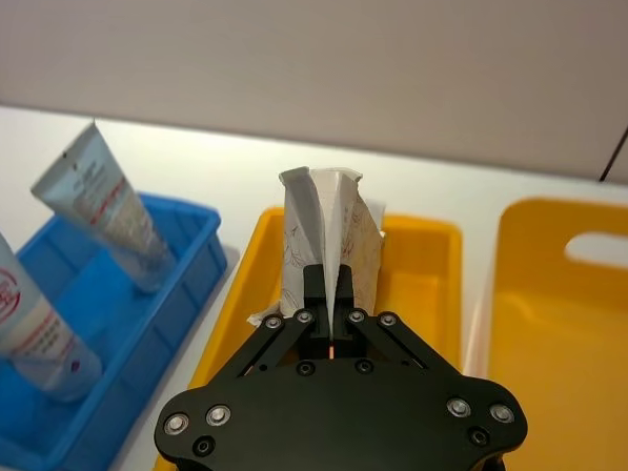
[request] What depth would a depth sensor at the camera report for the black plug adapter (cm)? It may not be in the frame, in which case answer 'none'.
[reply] none
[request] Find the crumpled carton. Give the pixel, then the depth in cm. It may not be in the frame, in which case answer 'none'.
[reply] (325, 227), 16.7 centimetres
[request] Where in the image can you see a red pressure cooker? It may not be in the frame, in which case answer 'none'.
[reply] none
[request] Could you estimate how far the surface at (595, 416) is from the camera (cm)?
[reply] 32.1 centimetres
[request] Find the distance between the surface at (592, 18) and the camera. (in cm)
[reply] 35.9 centimetres
